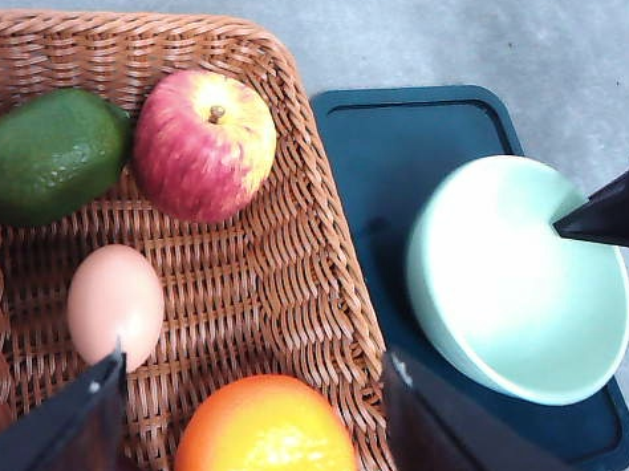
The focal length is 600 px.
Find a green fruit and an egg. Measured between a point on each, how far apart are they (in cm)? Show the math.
Green fruit: at (52, 154), depth: about 26.9 cm
Egg: at (114, 304), depth: about 26.8 cm
Difference in the image plane: about 7.2 cm
Depth difference = 26.9 - 26.8 = 0.1 cm
Total distance = sqrt(difference in the image plane^2 + depth difference^2) = sqrt(7.2^2 + 0.1^2) = 7.2 cm
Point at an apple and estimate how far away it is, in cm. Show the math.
Pixel: (203, 158)
Edge pixels: (179, 218), (226, 77)
Size in pixels = sqrt((226 - 179)^2 + (218 - 77)^2) = 149 px
Real size: about 7.5 cm
Distance from the camera = focal length * real size / size in pixels = 600 * 7.5 / 149 = 30.2 cm
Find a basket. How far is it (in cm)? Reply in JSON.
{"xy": [264, 291], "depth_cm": 33.1}
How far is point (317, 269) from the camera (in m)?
0.306
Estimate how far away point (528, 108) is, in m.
0.476
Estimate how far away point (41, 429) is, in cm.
9.4
